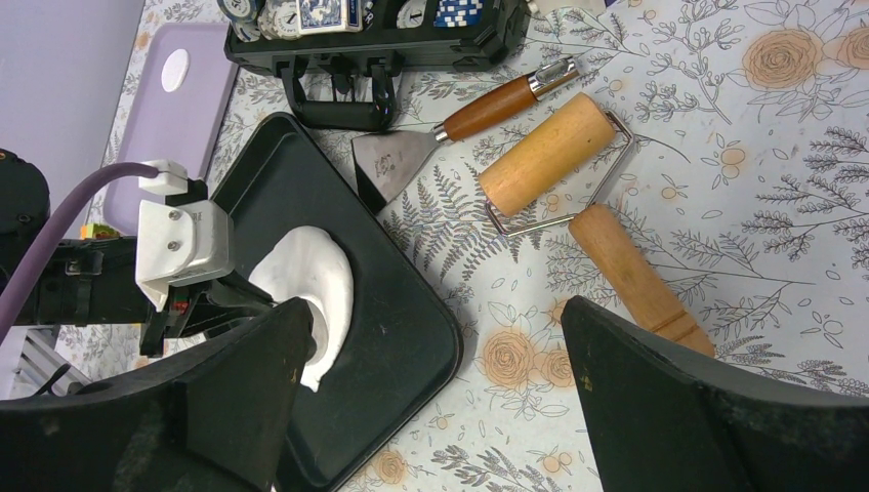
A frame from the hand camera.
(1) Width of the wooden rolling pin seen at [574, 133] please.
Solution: 0.038 metres
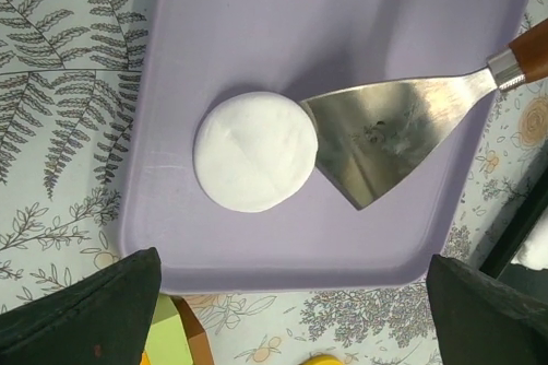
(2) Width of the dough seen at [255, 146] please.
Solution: 0.064 metres
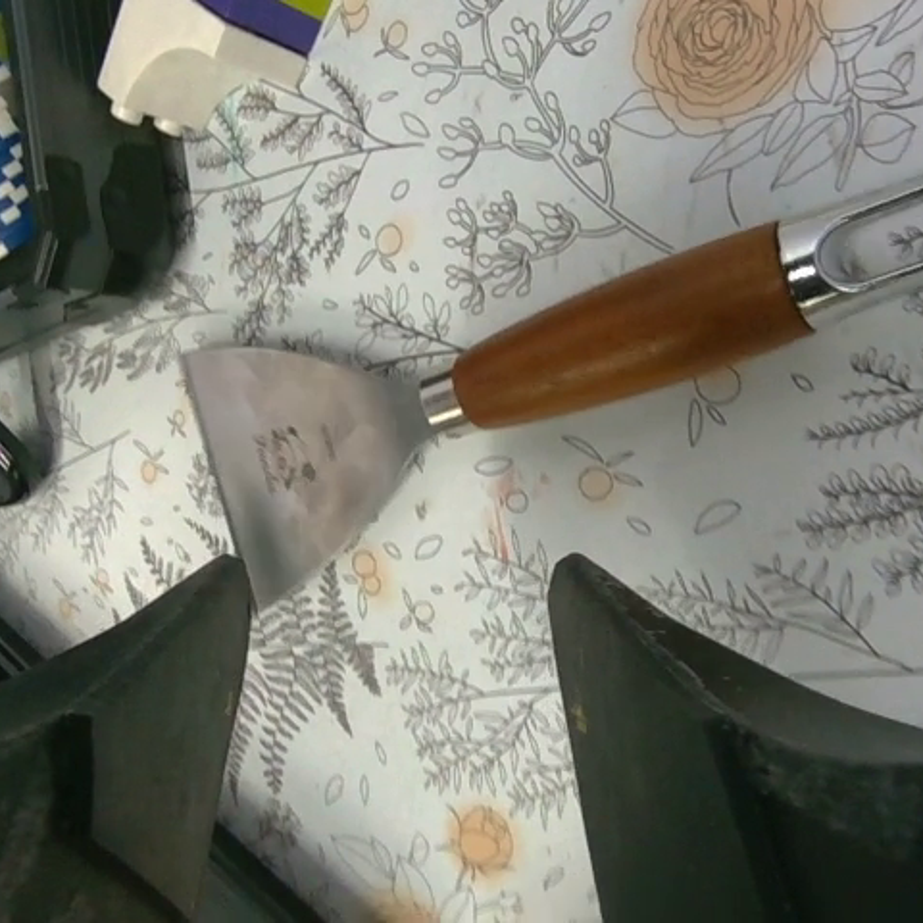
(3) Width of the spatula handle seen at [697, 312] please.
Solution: 0.023 metres
